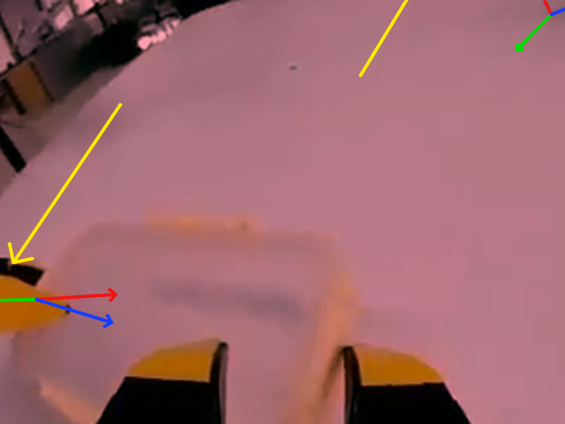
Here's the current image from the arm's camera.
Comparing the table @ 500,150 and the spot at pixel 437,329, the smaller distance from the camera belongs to the spot at pixel 437,329.
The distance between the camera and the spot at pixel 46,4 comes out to 413.6 cm.
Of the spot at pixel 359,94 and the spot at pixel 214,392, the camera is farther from the spot at pixel 359,94.
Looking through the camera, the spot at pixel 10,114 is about 398.4 cm away.
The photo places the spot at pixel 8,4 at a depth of 389.9 cm.
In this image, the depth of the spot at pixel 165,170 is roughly 39.2 cm.
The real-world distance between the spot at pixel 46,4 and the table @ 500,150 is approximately 594.6 cm.
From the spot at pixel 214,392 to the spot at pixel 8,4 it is 620.4 cm.
